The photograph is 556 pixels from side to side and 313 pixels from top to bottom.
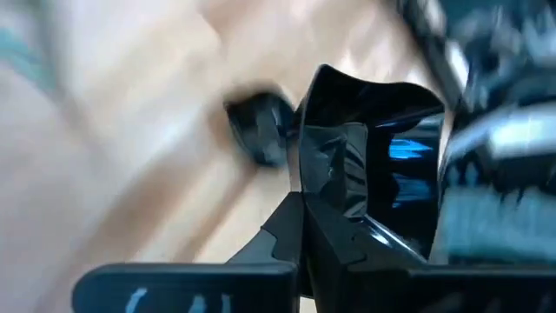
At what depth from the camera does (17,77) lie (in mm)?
197

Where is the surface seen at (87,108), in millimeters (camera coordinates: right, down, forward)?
(-152, -40, 220)

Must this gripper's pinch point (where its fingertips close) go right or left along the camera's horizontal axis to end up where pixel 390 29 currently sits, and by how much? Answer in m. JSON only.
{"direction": "right", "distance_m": 0.195}

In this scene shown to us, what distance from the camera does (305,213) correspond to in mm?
88

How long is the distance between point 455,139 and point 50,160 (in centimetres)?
69.9

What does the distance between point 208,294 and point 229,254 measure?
0.260m

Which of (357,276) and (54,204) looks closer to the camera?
(357,276)

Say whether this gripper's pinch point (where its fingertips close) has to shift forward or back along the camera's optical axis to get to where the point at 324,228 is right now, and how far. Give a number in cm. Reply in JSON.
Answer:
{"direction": "back", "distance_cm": 3.4}

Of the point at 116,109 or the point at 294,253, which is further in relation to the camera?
the point at 116,109

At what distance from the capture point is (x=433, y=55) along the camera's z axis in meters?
0.576

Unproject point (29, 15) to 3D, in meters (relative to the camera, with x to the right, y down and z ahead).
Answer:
(-0.184, -0.105, 0.205)

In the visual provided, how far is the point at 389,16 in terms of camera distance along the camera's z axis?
0.523m

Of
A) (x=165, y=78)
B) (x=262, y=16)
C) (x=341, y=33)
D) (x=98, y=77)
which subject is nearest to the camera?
(x=98, y=77)

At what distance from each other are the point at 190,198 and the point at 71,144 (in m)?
0.102

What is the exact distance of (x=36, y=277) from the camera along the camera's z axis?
0.191 metres

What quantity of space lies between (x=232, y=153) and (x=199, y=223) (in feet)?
0.254

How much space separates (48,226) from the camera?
19.8 cm

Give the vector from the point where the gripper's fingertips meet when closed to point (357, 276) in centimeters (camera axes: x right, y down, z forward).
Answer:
(0.5, 0.3, -5.6)

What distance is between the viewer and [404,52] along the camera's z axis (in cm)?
54.2

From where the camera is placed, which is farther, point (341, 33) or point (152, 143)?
point (341, 33)

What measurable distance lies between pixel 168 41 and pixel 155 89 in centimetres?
5.1

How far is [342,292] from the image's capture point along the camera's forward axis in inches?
2.41

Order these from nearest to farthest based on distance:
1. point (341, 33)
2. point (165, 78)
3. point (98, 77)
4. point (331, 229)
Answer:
point (331, 229) < point (98, 77) < point (165, 78) < point (341, 33)

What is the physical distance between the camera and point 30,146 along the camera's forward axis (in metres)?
0.197

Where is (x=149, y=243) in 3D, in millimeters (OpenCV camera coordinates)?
(-110, 71, 237)

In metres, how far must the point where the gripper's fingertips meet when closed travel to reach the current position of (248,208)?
0.197

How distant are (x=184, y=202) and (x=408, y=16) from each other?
54.4cm
